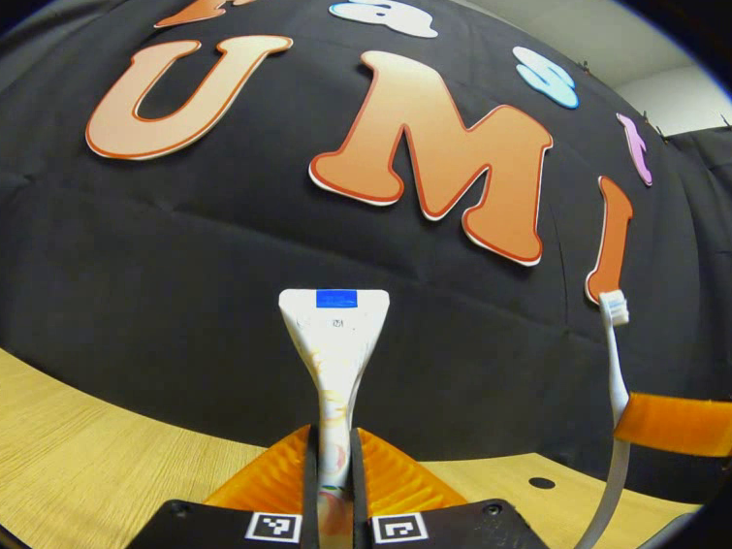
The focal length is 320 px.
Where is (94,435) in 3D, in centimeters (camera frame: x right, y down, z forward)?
(-32.3, 21.9, 21.4)

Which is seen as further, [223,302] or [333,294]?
[223,302]

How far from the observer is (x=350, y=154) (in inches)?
15.01

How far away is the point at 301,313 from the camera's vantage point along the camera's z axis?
0.480ft

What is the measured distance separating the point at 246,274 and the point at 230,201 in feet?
0.349

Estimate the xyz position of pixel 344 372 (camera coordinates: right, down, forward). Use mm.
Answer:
(-9, 50, 131)

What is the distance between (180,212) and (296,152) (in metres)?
0.171

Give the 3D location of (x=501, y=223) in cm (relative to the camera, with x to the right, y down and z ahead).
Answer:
(20.6, -8.9, 43.3)

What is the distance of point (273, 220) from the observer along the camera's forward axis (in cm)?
36.2

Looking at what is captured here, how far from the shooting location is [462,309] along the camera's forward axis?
1.412ft

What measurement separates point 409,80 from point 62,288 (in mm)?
639

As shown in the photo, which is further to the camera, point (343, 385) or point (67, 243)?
point (67, 243)

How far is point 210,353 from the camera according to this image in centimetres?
34.7

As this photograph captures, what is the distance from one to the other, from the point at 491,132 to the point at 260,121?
35.7cm

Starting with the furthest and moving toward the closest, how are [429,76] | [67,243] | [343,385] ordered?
[429,76], [67,243], [343,385]

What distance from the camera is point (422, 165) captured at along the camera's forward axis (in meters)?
0.403

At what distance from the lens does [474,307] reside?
1.428 ft

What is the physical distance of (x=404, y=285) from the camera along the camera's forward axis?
40.6 cm

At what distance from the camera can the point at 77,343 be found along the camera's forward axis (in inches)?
11.43

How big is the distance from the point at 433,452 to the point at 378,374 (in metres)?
0.216

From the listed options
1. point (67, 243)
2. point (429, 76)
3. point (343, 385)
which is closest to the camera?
point (343, 385)

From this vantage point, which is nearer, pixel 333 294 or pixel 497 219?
pixel 333 294

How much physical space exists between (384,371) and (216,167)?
15.09 inches
